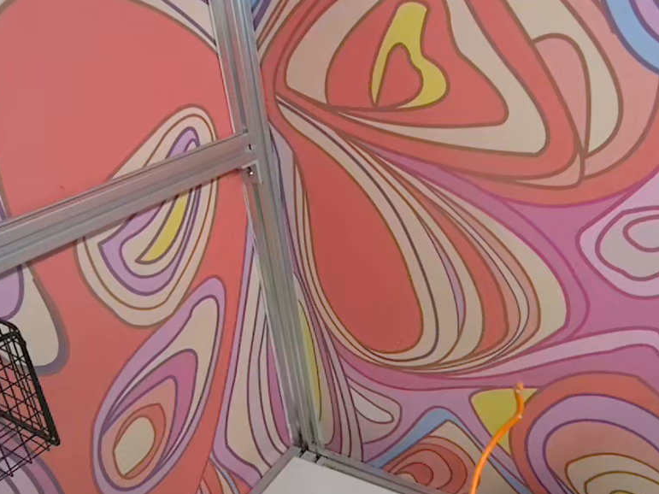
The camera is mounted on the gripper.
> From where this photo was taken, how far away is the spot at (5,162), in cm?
About 55.3 cm
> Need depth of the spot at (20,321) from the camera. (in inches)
About 22.4 in
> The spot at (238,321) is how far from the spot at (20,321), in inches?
About 11.4 in
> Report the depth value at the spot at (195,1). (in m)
About 0.699 m
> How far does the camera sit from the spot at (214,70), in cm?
About 72.8 cm
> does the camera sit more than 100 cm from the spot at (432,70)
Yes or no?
No
